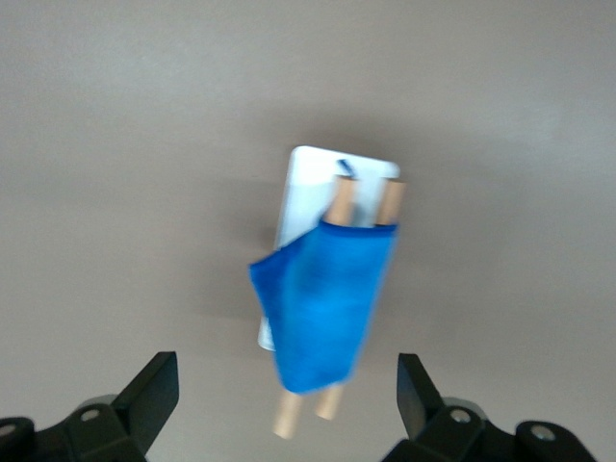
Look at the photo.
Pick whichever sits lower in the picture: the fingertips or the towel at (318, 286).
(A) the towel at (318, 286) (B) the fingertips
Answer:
B
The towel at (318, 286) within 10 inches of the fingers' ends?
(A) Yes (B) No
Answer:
A
